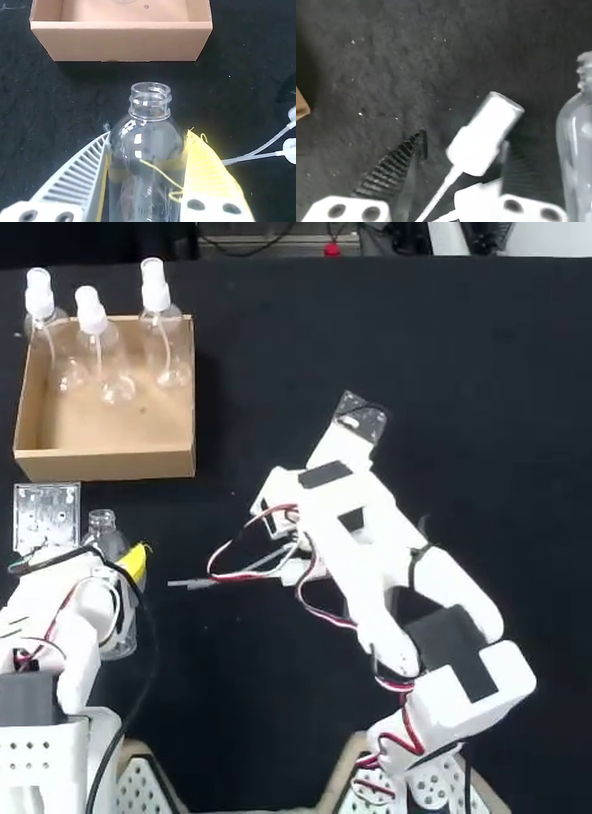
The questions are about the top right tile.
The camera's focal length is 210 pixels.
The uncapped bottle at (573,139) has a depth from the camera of 0.086 m.
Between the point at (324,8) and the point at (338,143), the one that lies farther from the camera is the point at (338,143).
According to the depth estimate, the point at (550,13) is 0.098 m from the camera.
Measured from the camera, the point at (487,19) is 0.106 m away.
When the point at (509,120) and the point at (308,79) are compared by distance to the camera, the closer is the point at (509,120).
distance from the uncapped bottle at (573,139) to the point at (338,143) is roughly 0.151 m
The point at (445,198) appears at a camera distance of 0.147 m.
